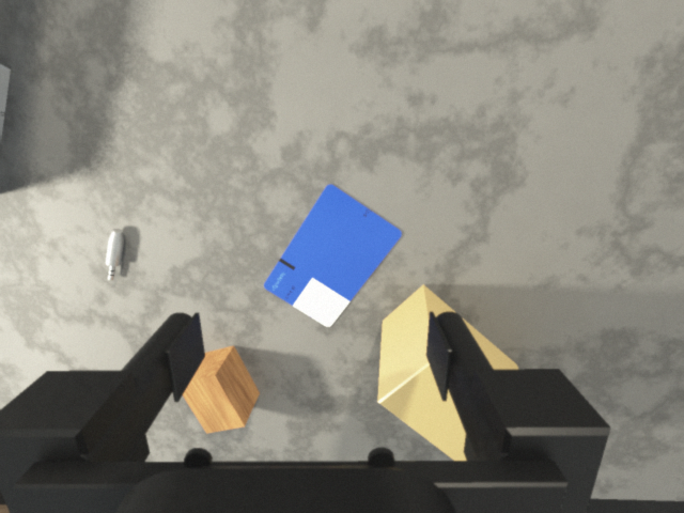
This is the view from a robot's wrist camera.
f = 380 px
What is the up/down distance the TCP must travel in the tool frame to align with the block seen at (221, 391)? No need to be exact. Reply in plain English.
Shift 4 inches down to line up.
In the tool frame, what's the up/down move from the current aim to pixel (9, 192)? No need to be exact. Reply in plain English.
Roughly 1 inch up.
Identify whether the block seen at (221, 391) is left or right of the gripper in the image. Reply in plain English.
Left, no doubt.
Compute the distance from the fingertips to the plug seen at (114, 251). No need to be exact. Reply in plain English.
7 inches from the fingertips.
